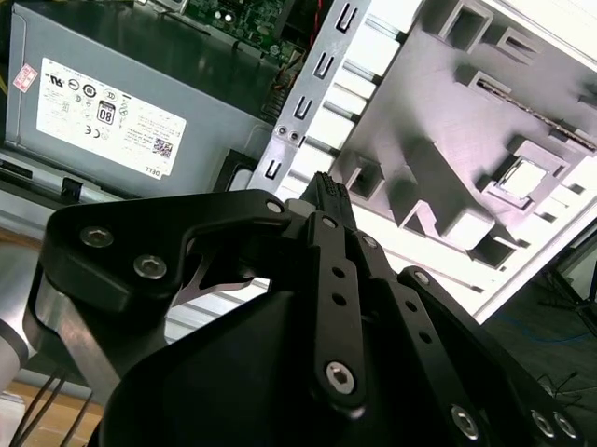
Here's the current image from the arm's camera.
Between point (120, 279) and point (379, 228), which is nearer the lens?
point (120, 279)

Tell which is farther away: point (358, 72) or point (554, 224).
point (554, 224)

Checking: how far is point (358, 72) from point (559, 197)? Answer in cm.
approximately 26.0 centimetres

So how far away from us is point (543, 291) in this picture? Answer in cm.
approximately 154.5 centimetres

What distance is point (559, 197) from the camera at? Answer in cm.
approximately 39.5 centimetres

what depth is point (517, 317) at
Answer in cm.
approximately 163.1 centimetres

